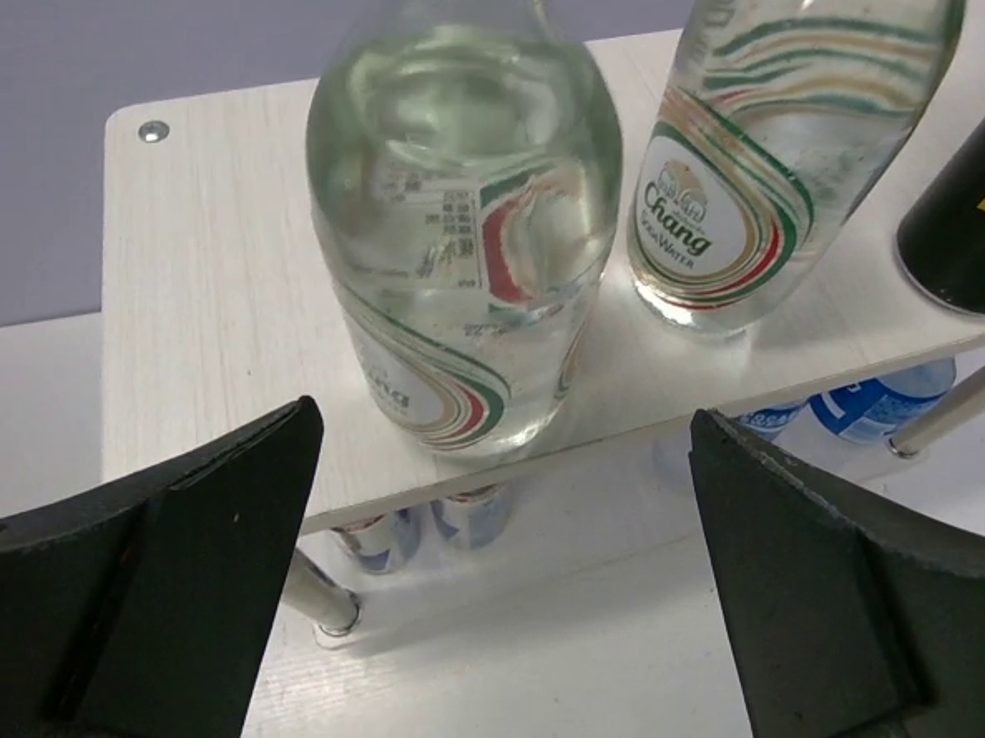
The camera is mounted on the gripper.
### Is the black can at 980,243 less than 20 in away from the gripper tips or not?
yep

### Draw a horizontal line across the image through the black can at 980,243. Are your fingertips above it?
Nope.

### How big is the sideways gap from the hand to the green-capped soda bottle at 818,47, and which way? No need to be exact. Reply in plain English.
Around 3 in right.

